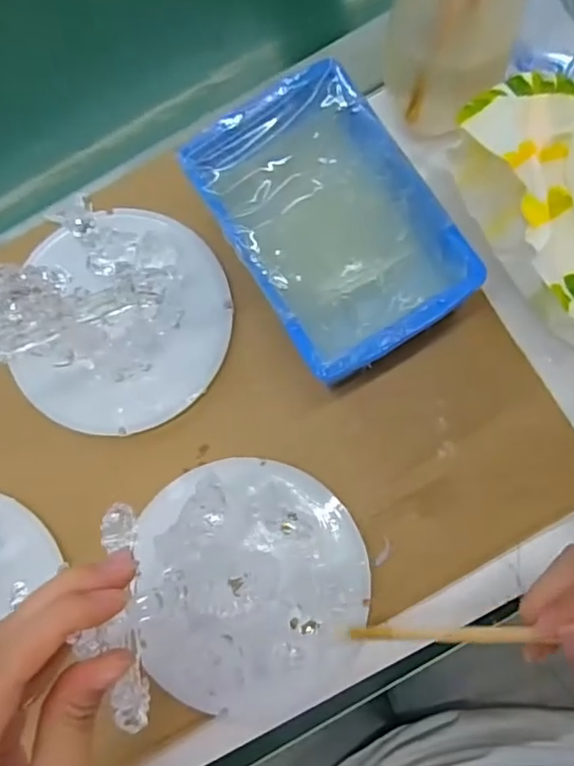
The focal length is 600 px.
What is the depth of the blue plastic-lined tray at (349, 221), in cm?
32.0
